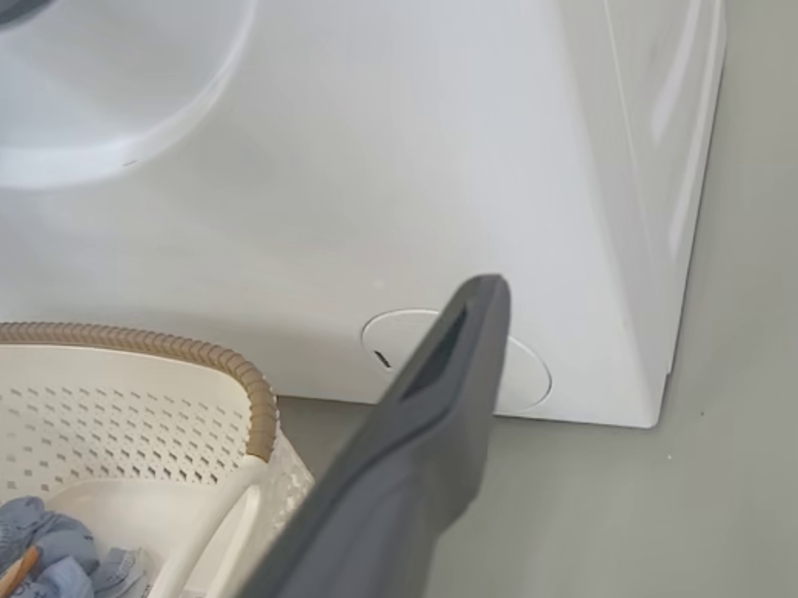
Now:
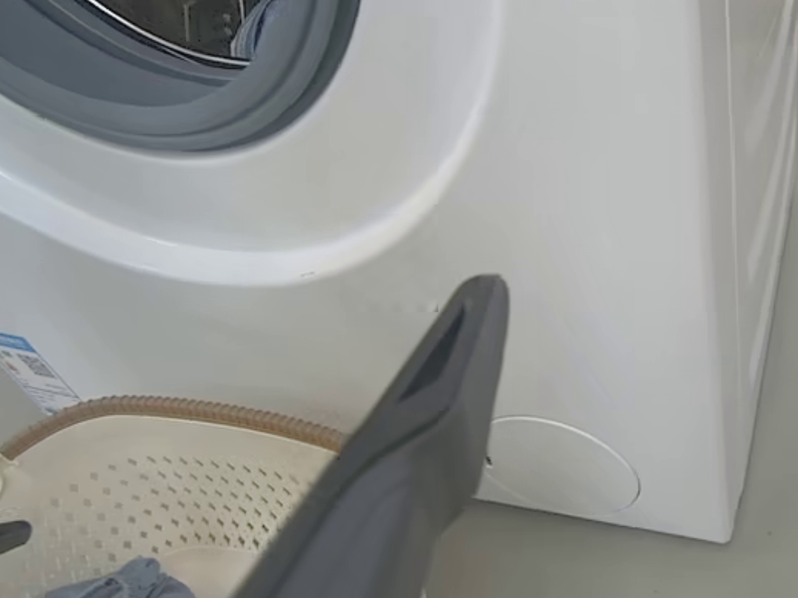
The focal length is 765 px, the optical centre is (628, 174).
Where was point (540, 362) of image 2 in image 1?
[412, 246]
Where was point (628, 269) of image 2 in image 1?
[483, 125]
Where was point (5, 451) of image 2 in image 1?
out of view
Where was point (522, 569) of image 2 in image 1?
hidden
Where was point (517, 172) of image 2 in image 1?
[327, 12]
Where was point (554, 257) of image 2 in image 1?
[396, 118]
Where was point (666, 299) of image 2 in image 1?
[534, 157]
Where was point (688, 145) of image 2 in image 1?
out of view
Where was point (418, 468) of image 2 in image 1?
on the gripper
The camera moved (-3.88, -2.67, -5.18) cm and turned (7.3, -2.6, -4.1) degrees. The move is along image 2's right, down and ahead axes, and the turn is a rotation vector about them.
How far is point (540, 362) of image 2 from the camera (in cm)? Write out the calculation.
Same point in image 1: (412, 246)
Lens distortion: small
Corrected for the turn = (412, 246) rotated by (-7.3, 2.6, 4.1) degrees = (437, 330)
Disparity in x = 437 - 540 = -103 px
Pixels from centre = 437 - 628 = -191 px
Depth = (focal length * move right - pixels from centre * move ahead) / disparity = (765 * (-3.88) - (-191) * (-5.18)) / (-103) = (-2968.2 - 989.38) / (-103) = -3957.58 / (-103) = 38.4 cm
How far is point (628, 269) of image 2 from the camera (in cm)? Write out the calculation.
Same point in image 1: (483, 125)
Lens distortion: small
Corrected for the turn = (483, 125) rotated by (-7.3, 2.6, 4.1) degrees = (519, 214)
Disparity in x = 519 - 628 = -109 px
Pixels from centre = 519 - 628 = -109 px
Depth = (focal length * move right - pixels from centre * move ahead) / disparity = (765 * (-3.88) - (-109) * (-5.18)) / (-109) = (-2968.2 - 564.62) / (-109) = -3532.82 / (-109) = 32.4 cm
